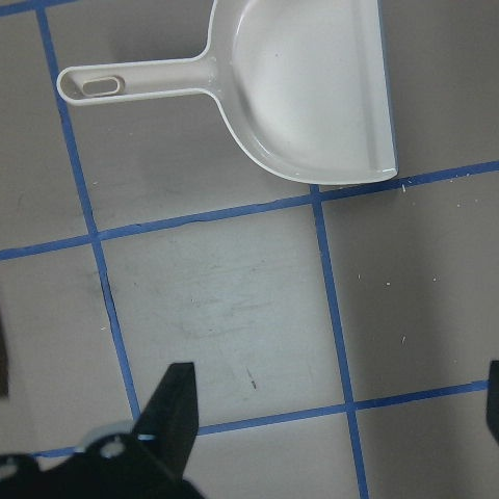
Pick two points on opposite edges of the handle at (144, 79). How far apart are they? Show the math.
Physical span ~ 13.5 cm
Edges: (57, 88), (216, 73)
Span in the image = sqrt((216 - 57)**2 + (88 - 73)**2) = 160 px
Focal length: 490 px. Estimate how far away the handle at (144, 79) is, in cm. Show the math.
Distance = focal length * physical span / span in the image = 490 * 13.5 / 160 = 41.3 cm
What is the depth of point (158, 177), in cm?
50.8
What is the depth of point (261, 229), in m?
0.52
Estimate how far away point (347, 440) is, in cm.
55.6
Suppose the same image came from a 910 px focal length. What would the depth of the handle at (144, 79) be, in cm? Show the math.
Distance = focal length * physical span / span in the image = 910 * 13.5 / 160 = 76.8 cm
